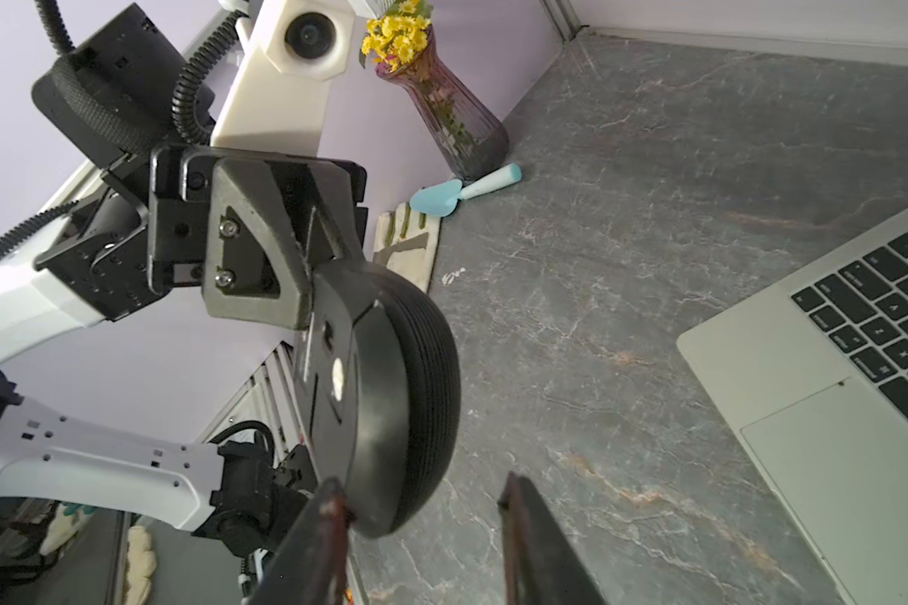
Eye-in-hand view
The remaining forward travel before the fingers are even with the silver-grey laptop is 186 millimeters.
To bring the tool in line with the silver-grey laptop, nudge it right.
